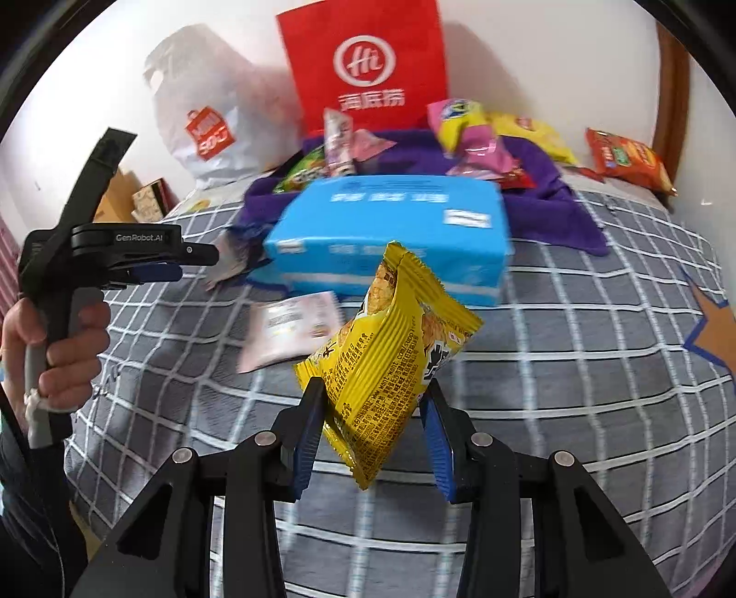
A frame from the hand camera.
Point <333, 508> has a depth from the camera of 4.6 in.
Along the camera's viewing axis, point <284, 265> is 7.5 in out.
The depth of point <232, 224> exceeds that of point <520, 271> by 4.0 in.
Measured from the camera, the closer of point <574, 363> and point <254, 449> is point <254, 449>.
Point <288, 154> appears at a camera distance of 16.2 in.
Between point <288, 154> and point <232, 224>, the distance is 7.8 in.
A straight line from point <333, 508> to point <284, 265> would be 6.2 in long.
